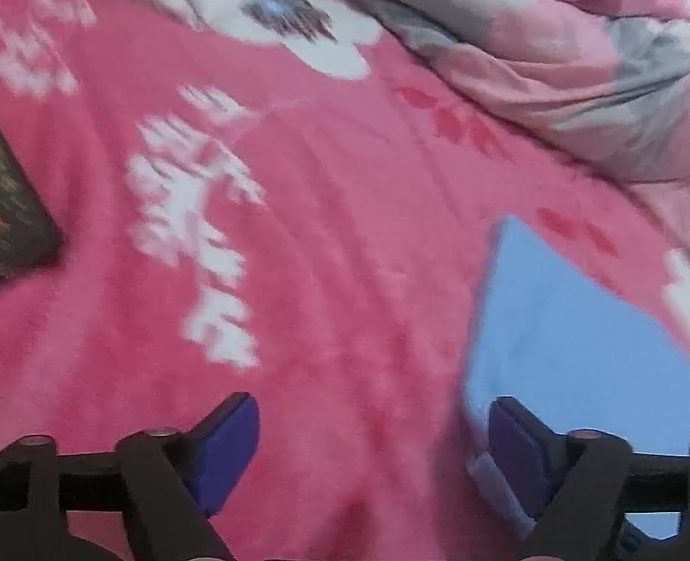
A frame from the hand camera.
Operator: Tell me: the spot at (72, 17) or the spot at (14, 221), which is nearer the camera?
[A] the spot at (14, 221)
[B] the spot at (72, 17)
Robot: [A] the spot at (14, 221)
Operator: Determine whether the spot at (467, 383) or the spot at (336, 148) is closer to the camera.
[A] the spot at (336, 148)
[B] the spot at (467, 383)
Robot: [B] the spot at (467, 383)
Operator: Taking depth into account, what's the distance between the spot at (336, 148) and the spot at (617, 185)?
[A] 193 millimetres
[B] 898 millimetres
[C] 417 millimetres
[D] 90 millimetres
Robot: [C] 417 millimetres
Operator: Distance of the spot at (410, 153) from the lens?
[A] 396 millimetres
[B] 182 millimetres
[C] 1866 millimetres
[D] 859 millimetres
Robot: [A] 396 millimetres
